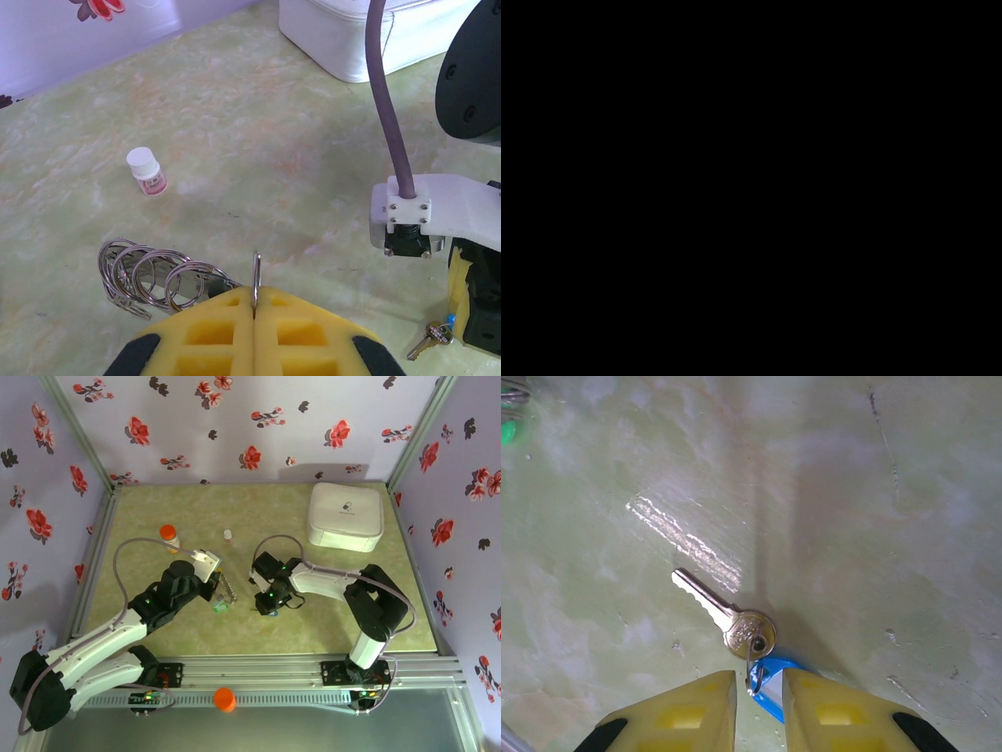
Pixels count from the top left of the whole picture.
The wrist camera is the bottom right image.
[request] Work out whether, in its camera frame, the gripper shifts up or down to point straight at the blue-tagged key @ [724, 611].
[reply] up
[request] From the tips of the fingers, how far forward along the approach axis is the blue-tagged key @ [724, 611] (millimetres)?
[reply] 19
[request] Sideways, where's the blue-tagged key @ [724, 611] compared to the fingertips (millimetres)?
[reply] 12 to the left
